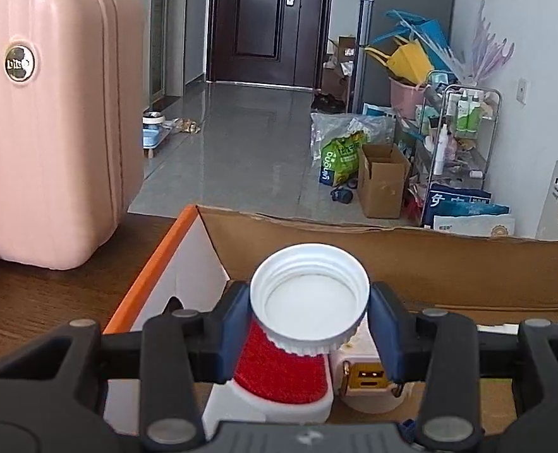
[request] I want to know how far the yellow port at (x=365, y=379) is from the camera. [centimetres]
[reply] Around 23.7 centimetres.
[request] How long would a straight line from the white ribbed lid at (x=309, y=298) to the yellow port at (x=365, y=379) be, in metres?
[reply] Around 0.109 metres.
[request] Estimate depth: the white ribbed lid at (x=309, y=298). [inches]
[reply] Around 6.0 inches.
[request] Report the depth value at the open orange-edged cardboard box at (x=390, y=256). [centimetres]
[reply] Around 34.1 centimetres.
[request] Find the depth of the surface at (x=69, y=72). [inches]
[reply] Around 10.9 inches.
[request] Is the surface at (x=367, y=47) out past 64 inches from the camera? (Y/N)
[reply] Y.
